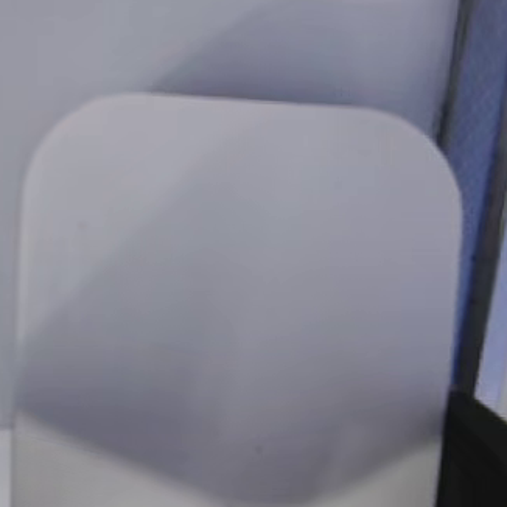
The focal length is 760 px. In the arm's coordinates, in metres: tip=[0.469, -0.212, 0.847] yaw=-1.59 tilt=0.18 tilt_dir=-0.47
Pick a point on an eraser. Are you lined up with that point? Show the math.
Eraser: at (234, 388)
Where the gripper would land: (198, 441)
Offset right in the image ≈ 0.005 m
Offset up in the image ≈ 0.012 m
Image right, in the arm's axes = (cos(yaw), sin(yaw)) = (cos(-1.59), sin(-1.59)) = (-0.019, -1.000)
Image up, in the arm's axes = (-sin(yaw), cos(yaw)) = (1.000, -0.019)
Move = offset right * image right + offset up * image up = 0.005 * (-0.019, -1.000) + 0.012 * (1.000, -0.019) = (0.012, -0.005) m
Target = tip + move = (0.469, -0.212) + (0.012, -0.005) = (0.481, -0.217) m
Length of the move = sqrt(0.012^2 + (-0.005)^2) = 0.013 m
Lined up (within 0.02 m)? 0.013 < 0.02, so yes
